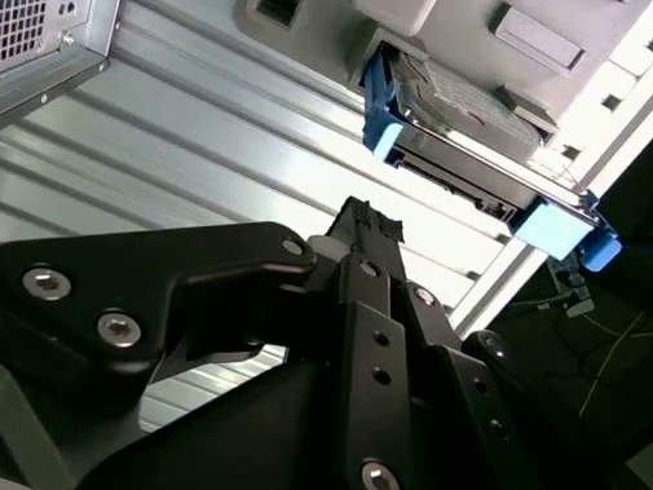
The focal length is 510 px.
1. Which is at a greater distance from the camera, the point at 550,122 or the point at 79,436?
the point at 550,122
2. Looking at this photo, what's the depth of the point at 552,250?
around 21.9 cm
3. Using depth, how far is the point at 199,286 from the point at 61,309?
around 2.6 cm
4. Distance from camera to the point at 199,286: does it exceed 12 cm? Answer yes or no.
no
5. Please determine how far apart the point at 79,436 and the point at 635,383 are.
around 180.0 cm
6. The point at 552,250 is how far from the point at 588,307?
around 135.1 cm
